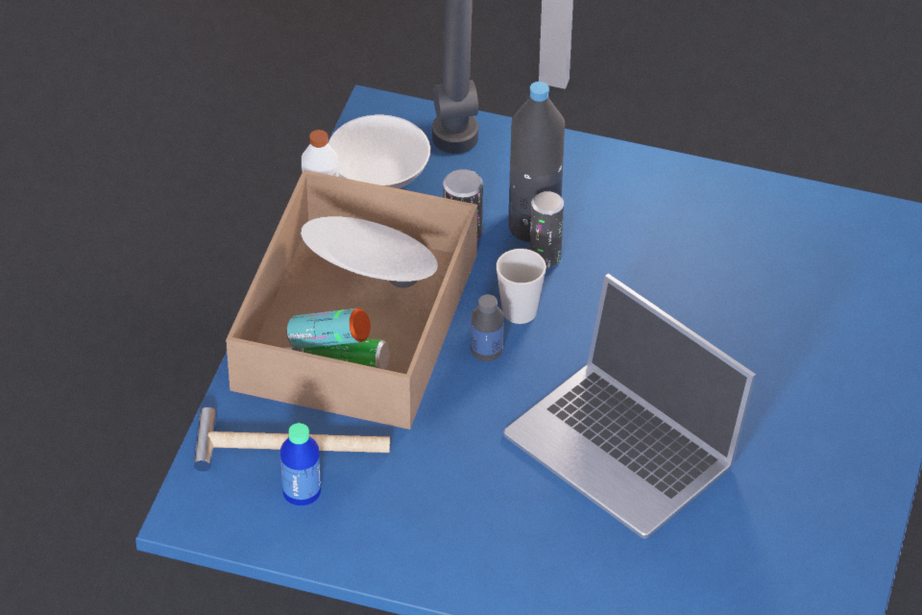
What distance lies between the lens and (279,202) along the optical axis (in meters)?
5.752

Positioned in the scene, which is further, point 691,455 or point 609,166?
point 609,166

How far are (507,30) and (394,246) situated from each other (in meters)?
1.542

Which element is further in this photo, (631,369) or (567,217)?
(567,217)

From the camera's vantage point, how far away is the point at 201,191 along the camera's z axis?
18.934ft

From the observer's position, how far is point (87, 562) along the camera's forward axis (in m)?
5.112

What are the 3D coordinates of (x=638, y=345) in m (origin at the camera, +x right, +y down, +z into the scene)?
(0.279, 0.060, 4.468)

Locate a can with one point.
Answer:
(328,328)

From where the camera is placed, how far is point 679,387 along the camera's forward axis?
444.0 centimetres

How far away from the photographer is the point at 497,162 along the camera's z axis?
491.1cm

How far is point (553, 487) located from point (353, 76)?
1.818 metres

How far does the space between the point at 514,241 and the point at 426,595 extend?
0.762m

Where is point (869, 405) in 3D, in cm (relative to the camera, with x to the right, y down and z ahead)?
(65.3, 15.7, 453.2)

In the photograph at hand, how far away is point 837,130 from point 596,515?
70.21 inches

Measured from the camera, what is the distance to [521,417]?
449.3 cm

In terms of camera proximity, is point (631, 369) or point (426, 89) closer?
point (631, 369)

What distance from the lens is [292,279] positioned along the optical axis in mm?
4710

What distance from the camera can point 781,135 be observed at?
5.900 meters
